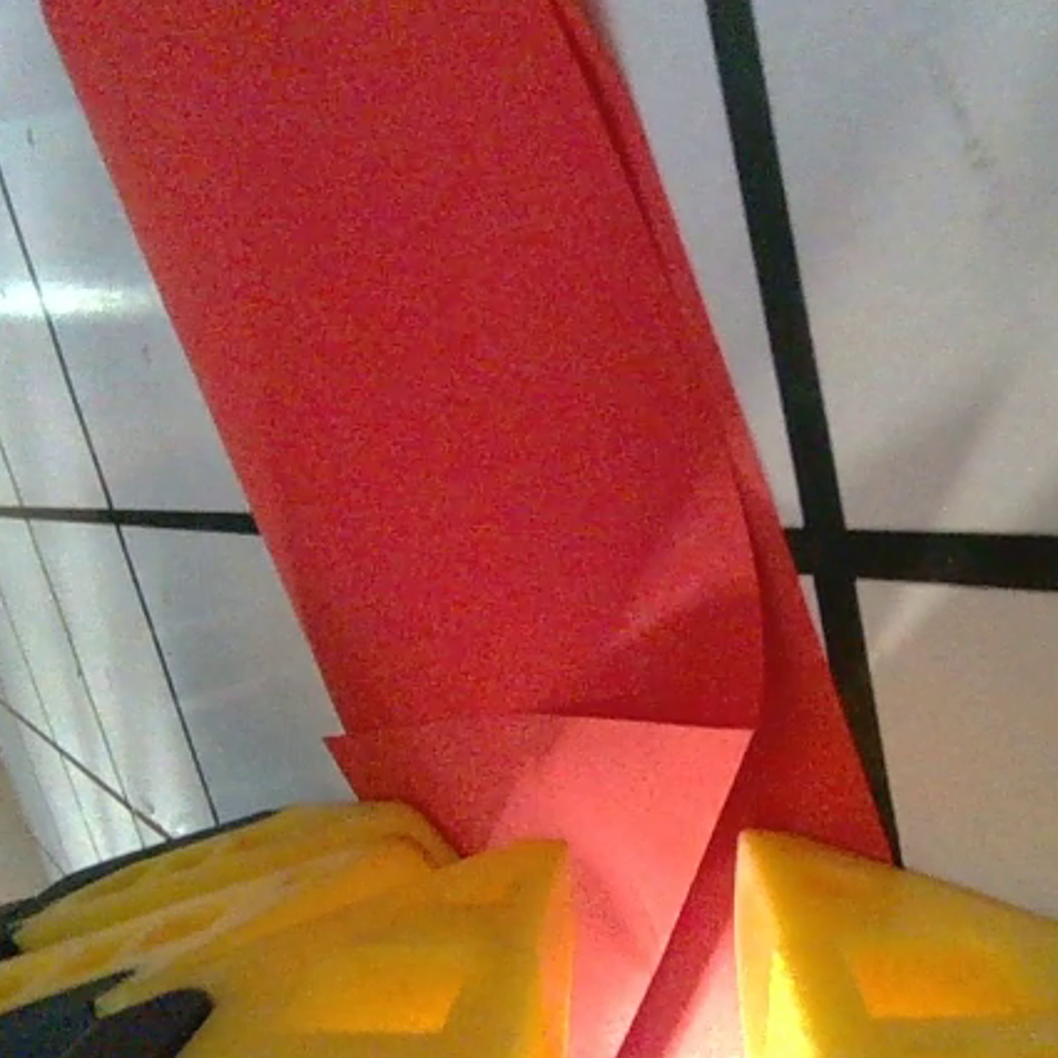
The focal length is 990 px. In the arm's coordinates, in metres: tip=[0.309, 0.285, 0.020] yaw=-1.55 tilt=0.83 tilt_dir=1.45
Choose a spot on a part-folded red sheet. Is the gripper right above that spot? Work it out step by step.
Part-folded red sheet: pixel (367, 128)
Going straight down, the gripper lands at: (698, 854)
Gap right in the picture ≈ -0.040 m
Gap up in the picture ≈ 0.068 m
Picture right, in the arm's axes = (cos(yaw), sin(yaw)) = (cos(-1.55), sin(-1.55)) = (0.021, -1.000)
Picture up, in the arm's axes = (-sin(yaw), cos(yaw)) = (1.000, 0.021)
Move = gap right × picture right + gap up × picture up = -0.040 × (0.021, -1.000) + 0.068 × (1.000, 0.021) = (0.067, 0.041) m
Target = tip + move = (0.309, 0.285) + (0.067, 0.041) = (0.376, 0.326) m
Distance to move = √(0.067² + 0.041²) = 0.079 m
Lined up (within 0.02 m)? 0.079 ≥ 0.02, so no
